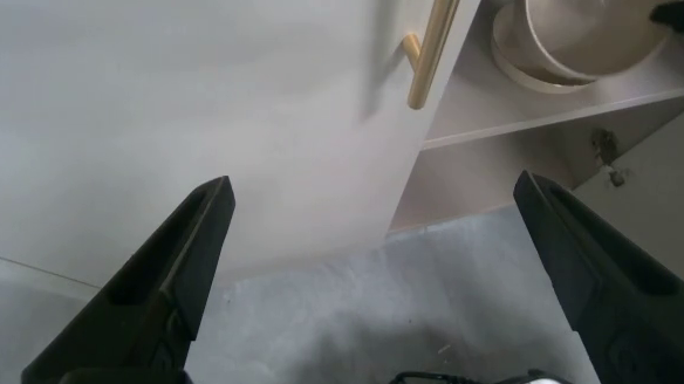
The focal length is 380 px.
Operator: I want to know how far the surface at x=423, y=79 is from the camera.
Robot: 214 millimeters
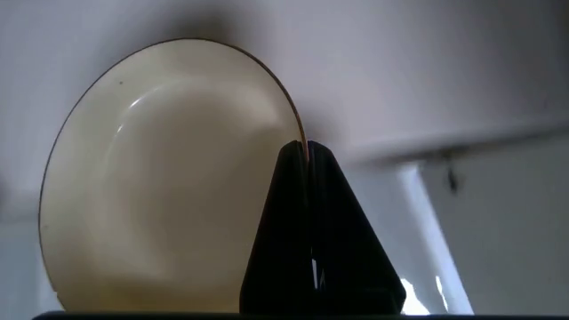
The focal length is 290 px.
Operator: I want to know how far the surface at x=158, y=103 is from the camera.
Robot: 172 millimeters
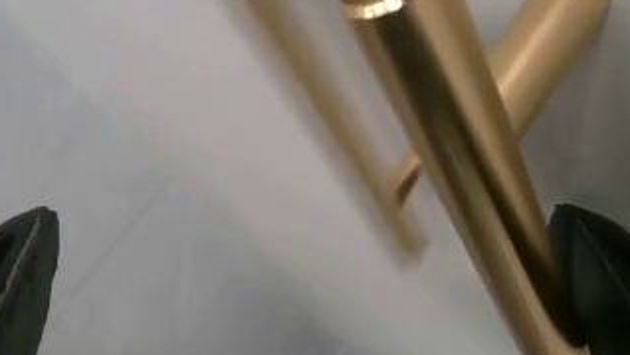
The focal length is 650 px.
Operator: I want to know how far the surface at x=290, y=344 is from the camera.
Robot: 765 millimeters
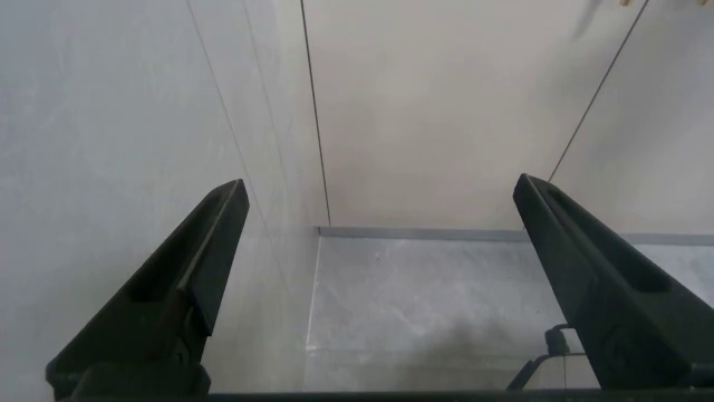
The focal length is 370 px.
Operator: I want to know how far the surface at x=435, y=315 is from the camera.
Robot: 727 millimeters
